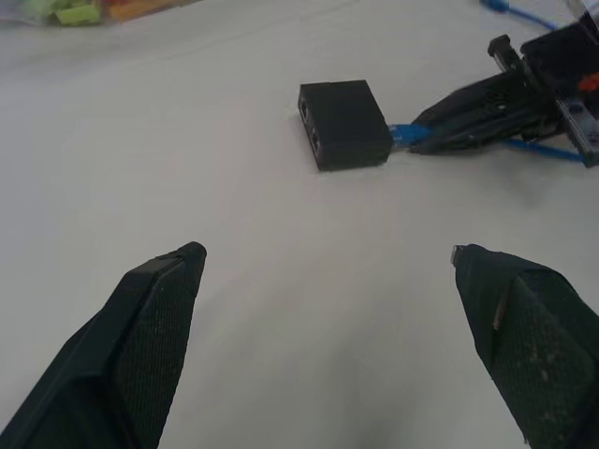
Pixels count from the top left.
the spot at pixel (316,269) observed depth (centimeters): 18
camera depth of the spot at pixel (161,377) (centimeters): 7
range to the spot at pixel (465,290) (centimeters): 9
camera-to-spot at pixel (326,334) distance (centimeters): 16
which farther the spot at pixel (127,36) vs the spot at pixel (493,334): spot at pixel (127,36)
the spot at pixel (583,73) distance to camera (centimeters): 19
